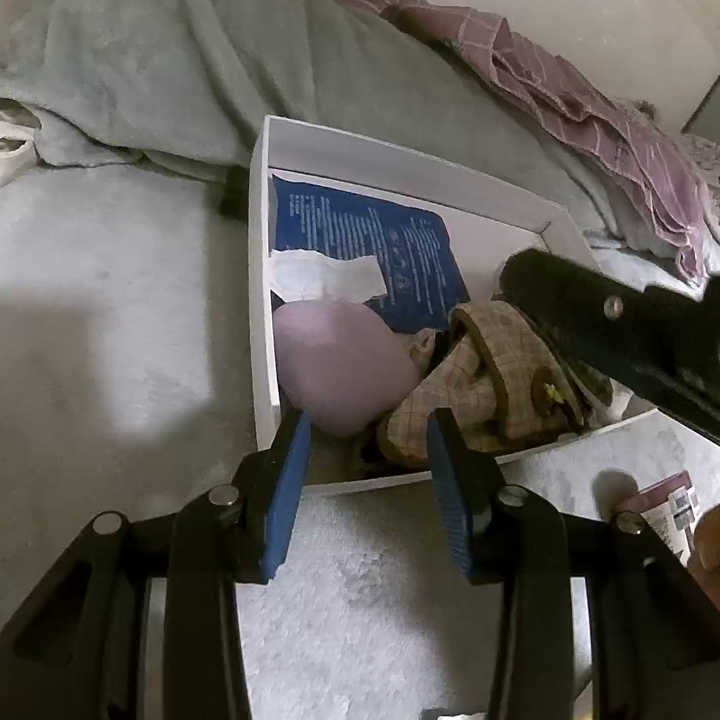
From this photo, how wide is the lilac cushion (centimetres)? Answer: About 5.9 cm.
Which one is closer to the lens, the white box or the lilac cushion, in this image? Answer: The lilac cushion.
